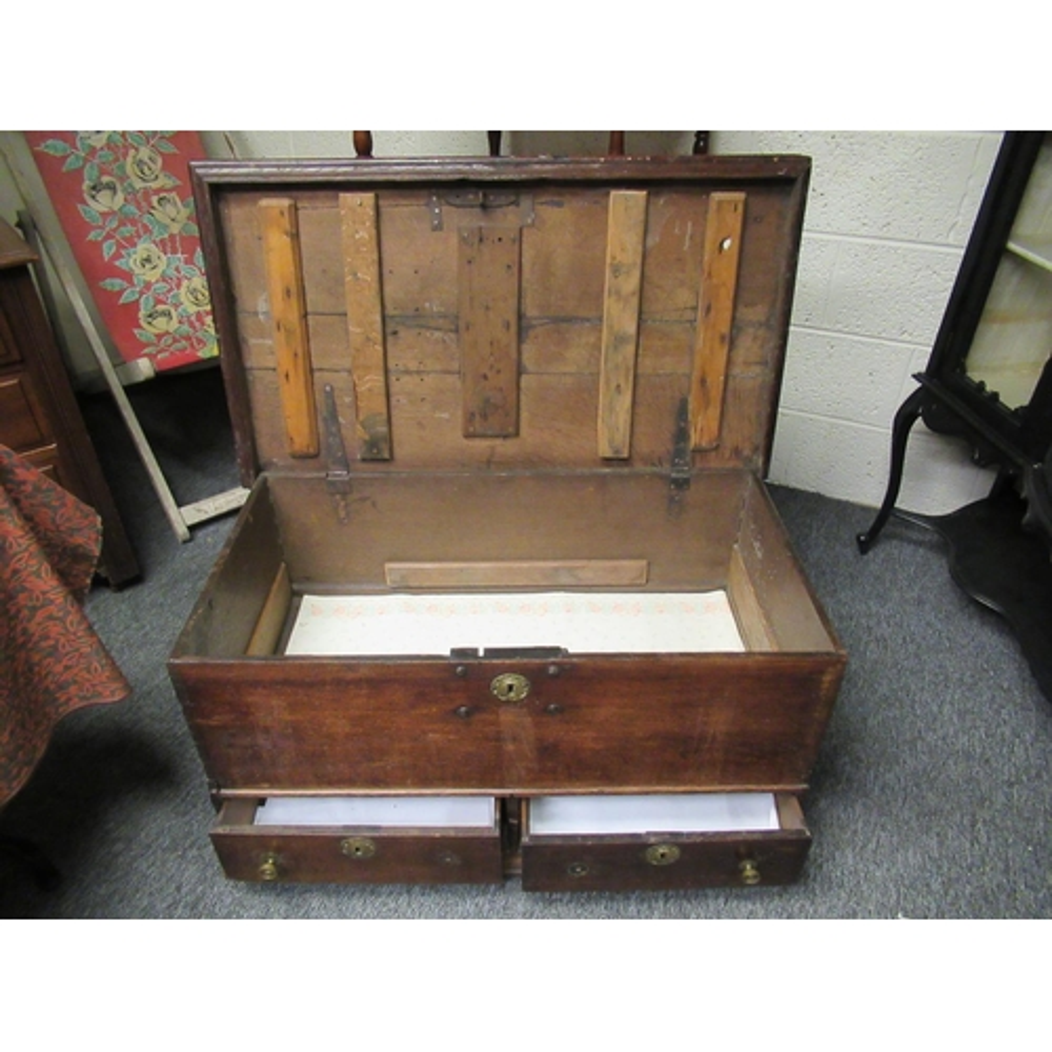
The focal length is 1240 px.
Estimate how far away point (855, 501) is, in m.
2.95
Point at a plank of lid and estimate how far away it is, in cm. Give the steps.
Position in the image: (621, 318)
Endpoints: (613, 457), (628, 190)
Size in pixels = sqrt((628 - 613)**2 + (457 - 190)**2) = 267 px
True size ~ 44.1 cm
Depth = focal length * true size / size in pixels = 1240 * 44.1 / 267 = 204.8 cm
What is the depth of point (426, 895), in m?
1.97
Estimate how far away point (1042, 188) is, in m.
2.22
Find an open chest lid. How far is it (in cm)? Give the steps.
Position in the image: (503, 312)
Endpoints: (217, 312), (790, 308)
Size in pixels = sqrt((790 - 217)**2 + (312 - 308)**2) = 573 px
True size ~ 94.4 cm
Depth = focal length * true size / size in pixels = 1240 * 94.4 / 573 = 204.3 cm
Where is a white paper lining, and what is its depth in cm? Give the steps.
Position in the image: (514, 621)
Endpoints: (295, 625), (733, 621)
Size in pixels = sqrt((733 - 295)**2 + (625 - 621)**2) = 438 px
True size ~ 79.7 cm
Depth = focal length * true size / size in pixels = 1240 * 79.7 / 438 = 225.6 cm
